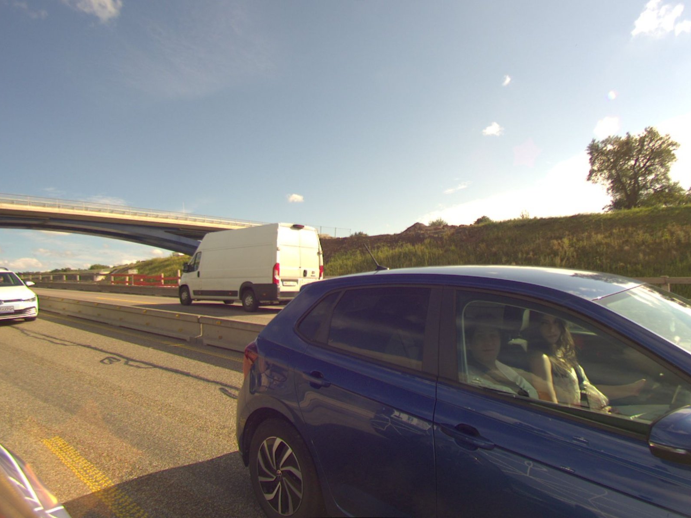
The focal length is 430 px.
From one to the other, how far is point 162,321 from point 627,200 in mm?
65919

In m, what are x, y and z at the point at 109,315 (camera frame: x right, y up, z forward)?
(-5.94, -1.39, 11.15)

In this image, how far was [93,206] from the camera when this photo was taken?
1957 inches

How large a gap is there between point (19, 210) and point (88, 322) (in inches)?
1653

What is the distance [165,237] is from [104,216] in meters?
8.94

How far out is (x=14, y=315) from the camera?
40.0 feet

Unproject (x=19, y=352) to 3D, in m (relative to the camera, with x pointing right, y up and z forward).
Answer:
(-5.80, -1.61, 7.91)

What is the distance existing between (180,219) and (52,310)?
46.1 meters

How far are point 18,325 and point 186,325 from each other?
20.5ft

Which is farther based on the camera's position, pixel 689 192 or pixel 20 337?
pixel 689 192

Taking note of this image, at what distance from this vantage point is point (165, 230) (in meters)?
58.4

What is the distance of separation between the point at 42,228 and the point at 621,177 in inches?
3024

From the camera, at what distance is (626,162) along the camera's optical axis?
180 feet

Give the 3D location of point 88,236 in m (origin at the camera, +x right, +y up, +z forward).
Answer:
(-33.37, 2.87, 57.38)

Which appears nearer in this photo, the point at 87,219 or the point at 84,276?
the point at 84,276

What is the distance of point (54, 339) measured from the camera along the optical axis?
9.29 metres

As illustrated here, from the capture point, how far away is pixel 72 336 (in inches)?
372

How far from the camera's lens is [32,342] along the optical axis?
8845 millimetres

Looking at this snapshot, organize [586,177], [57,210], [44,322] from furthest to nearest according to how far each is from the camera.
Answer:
[586,177]
[57,210]
[44,322]

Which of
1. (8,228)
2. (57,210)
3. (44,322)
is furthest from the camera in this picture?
(8,228)

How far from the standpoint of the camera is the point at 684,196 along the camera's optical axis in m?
47.7

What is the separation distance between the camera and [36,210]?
4550cm

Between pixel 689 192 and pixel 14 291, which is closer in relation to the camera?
pixel 14 291
